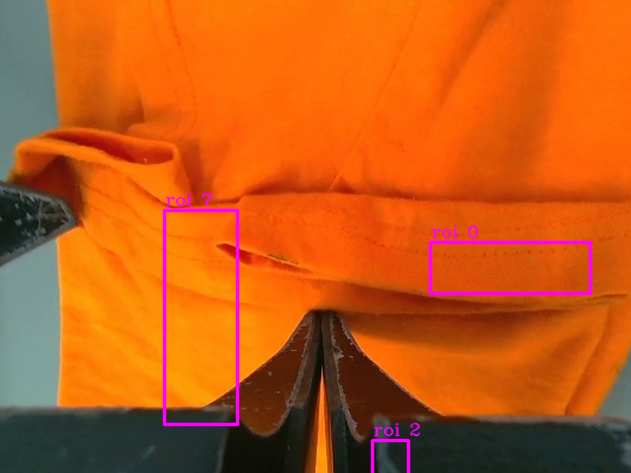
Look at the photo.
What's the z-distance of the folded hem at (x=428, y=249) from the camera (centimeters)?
12.6
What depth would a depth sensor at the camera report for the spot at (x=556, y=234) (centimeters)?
11.8
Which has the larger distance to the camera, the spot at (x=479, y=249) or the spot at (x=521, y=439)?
spot at (x=479, y=249)
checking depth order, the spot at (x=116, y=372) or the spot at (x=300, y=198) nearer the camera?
spot at (x=300, y=198)
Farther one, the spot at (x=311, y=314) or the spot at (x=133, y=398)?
spot at (x=133, y=398)
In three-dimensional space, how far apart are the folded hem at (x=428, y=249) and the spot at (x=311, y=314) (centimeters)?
4.0
